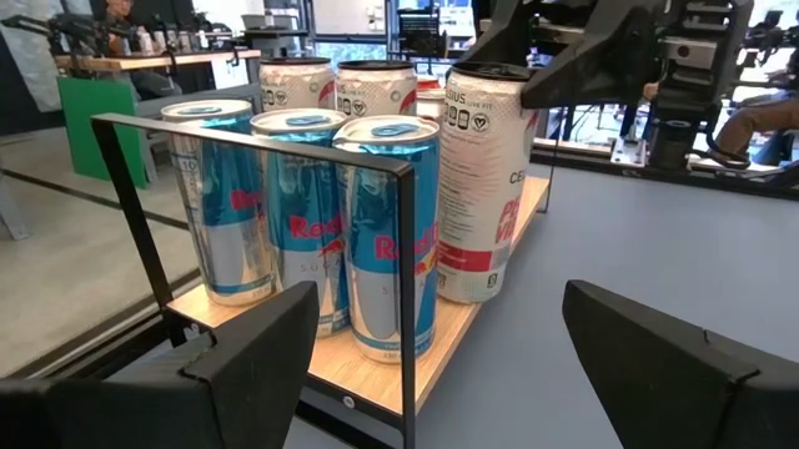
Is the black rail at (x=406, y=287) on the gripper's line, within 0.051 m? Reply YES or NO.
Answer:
YES.
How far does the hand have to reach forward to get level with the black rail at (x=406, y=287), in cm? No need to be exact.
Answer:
5 cm.
